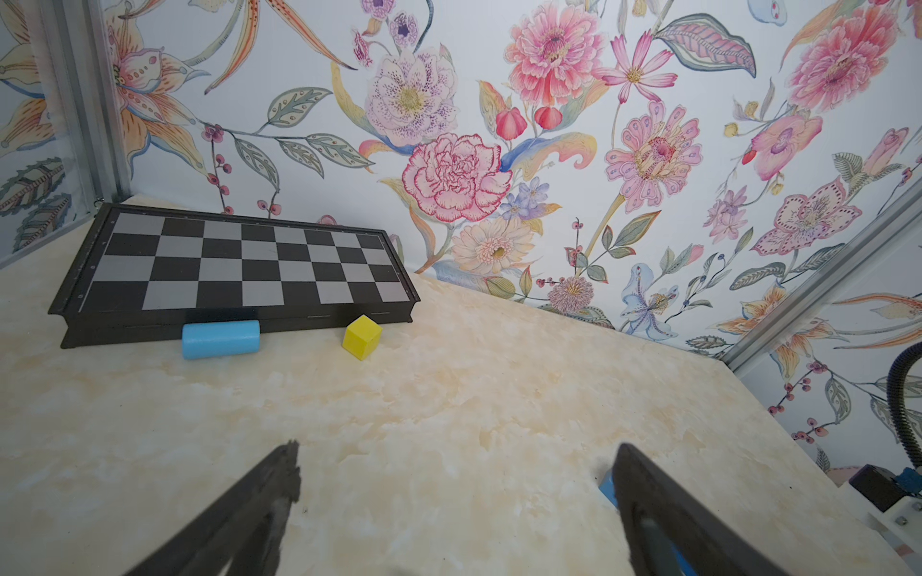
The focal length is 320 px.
Viewing this photo the right way up, on which side of the yellow cube at (363,332) does the light blue cylinder at (212,339) appear: left or right?
Answer: left
Would a sideways shift to the camera's left take the gripper toward or away from the yellow cube at (363,332)?
Answer: toward
Are both of these false from the camera's view: 'the light blue cylinder at (212,339) is left of the gripper' and 'the gripper is right of the light blue cylinder at (212,339)'?
Answer: no
